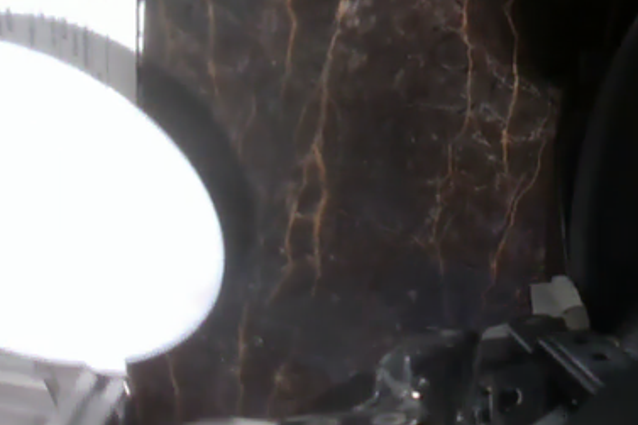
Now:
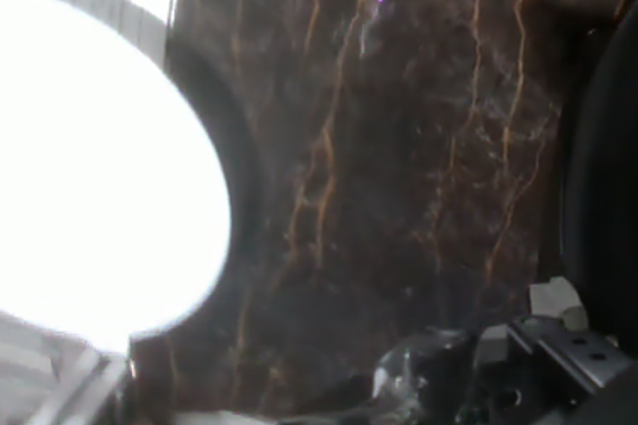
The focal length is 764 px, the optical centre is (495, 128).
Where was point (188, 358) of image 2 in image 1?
[188, 373]
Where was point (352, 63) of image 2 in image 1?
[338, 78]
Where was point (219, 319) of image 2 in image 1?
[221, 335]
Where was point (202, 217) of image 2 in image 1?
[195, 246]
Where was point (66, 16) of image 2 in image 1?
[28, 57]
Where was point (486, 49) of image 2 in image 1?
[478, 54]
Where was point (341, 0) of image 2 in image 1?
[319, 17]
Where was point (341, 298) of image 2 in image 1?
[344, 306]
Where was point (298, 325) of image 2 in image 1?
[303, 335]
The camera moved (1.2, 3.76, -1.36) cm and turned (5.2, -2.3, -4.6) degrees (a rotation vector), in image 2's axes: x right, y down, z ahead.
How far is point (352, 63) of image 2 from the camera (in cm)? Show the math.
Match in image 1: (338, 78)
Lens distortion: small
With the camera's turn undone = (338, 78) rotated by (-5.2, 2.3, 4.6) degrees = (372, 136)
Disparity in y = 136 - 63 = 73 px
Pixels from centre = 136 - 128 = 8 px
Depth = (focal length * move down - pixels from centre * move ahead) / disparity = (764 * 3.76 - 8 * (-1.36)) / 73 = (2872.64 - (-10.88)) / 73 = 2883.52 / 73 = 39.5 cm
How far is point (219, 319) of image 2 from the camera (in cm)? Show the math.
Match in image 1: (221, 335)
Lens distortion: small
With the camera's turn undone = (221, 335) rotated by (-5.2, 2.3, 4.6) degrees = (229, 386)
Disparity in y = 386 - 319 = 67 px
Pixels from centre = 386 - 128 = 258 px
Depth = (focal length * move down - pixels from centre * move ahead) / disparity = (764 * 3.76 - 258 * (-1.36)) / 67 = (2872.64 - (-350.88)) / 67 = 3223.52 / 67 = 48.1 cm
